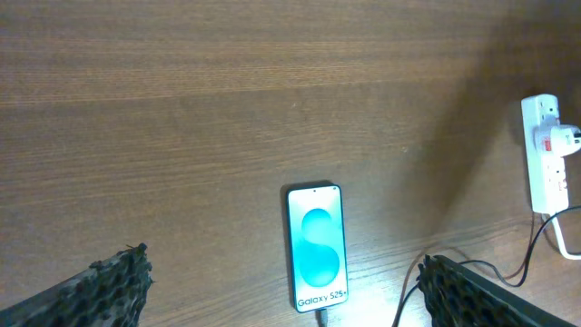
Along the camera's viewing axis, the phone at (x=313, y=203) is 38 cm out.
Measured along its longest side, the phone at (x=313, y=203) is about 16 cm.
